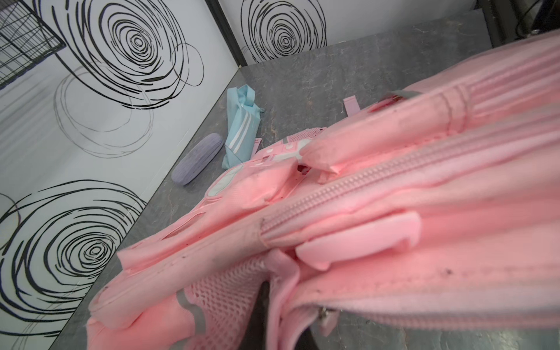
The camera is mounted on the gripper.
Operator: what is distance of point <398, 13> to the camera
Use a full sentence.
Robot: The distance between the lens and point <398, 13> is 538 millimeters.
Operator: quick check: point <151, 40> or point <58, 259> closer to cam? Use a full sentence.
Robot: Of point <151, 40> and point <58, 259>, the camera is closer to point <58, 259>.
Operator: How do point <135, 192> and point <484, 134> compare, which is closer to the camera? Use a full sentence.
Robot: Weighing point <135, 192> against point <484, 134> for camera distance, the nearer is point <484, 134>.
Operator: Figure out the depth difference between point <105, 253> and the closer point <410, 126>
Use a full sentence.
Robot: Taking point <410, 126> as the reference, point <105, 253> is farther away by 420 millimeters.
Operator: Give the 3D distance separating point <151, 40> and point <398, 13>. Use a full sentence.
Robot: The real-world distance between point <151, 40> and point <398, 13> is approximately 690 millimeters.
